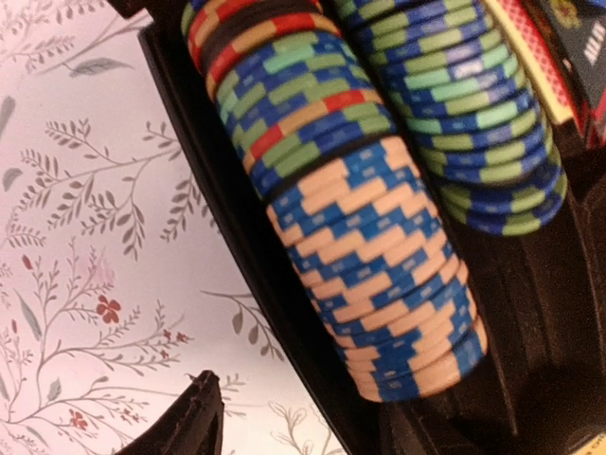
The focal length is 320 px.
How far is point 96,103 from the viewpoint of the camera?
11.8 cm

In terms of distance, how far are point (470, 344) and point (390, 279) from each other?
0.03 m

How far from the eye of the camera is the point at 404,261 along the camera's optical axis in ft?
0.21

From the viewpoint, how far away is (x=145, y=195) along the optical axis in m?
0.12

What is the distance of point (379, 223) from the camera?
63mm

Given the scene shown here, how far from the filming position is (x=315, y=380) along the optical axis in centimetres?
8.0

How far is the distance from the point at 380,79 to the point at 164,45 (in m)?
0.06

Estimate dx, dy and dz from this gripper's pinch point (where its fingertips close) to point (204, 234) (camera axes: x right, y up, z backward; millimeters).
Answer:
(-36, 48, -21)

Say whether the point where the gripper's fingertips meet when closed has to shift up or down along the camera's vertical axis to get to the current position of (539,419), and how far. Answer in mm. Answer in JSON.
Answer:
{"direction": "down", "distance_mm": 23}

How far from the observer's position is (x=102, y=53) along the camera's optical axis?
116mm

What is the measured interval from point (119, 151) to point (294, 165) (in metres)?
0.09

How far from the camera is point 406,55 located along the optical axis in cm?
6.8

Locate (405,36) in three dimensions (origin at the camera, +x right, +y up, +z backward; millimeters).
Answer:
(25, 44, -65)

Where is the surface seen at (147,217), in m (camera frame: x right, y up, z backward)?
(-0.060, 0.002, -0.118)

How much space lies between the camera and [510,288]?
0.314 ft

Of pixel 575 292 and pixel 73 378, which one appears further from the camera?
pixel 73 378

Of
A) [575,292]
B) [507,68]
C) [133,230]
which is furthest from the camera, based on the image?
[133,230]

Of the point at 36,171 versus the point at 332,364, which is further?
the point at 36,171

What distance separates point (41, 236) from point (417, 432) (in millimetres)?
176

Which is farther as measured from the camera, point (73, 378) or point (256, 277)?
point (73, 378)

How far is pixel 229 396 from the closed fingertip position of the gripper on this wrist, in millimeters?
44

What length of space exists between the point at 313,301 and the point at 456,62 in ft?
0.22

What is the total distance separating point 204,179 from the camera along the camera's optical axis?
0.08m

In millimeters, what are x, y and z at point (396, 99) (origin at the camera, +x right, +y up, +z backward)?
(25, 32, -77)

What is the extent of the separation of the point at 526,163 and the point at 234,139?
0.231ft

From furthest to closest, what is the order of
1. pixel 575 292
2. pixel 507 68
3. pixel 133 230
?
pixel 133 230 > pixel 575 292 > pixel 507 68

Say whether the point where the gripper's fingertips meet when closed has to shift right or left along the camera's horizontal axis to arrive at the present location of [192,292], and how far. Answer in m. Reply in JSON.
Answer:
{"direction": "left", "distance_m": 0.042}
